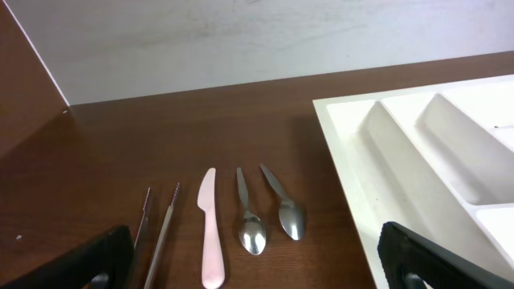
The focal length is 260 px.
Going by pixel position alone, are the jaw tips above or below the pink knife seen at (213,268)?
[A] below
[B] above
B

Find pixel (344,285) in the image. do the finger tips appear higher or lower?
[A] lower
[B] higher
B

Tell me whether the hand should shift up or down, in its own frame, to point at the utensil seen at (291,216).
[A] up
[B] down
B

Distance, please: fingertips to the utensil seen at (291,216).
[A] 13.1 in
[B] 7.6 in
B

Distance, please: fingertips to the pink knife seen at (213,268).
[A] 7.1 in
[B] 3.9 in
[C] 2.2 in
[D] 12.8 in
A

